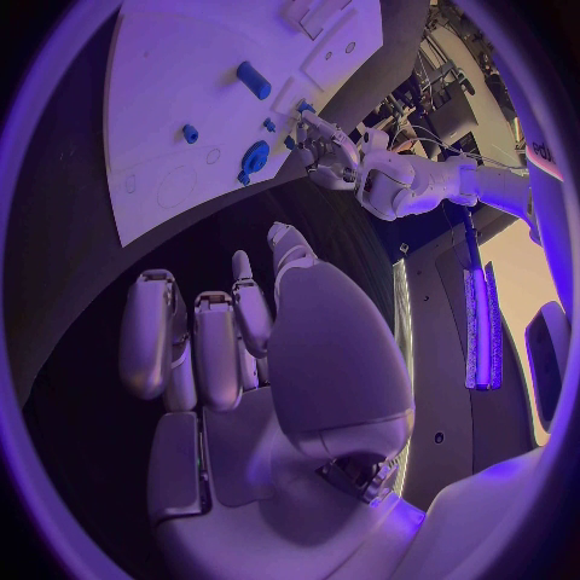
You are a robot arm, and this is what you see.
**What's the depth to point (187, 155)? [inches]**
5.9 inches.

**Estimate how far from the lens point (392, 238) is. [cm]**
249.7 centimeters.

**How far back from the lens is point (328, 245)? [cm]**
121.6 centimeters.

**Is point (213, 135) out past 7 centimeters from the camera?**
Yes.

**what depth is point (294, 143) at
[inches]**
11.6 inches.

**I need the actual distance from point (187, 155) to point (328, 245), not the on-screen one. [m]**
1.164 meters.

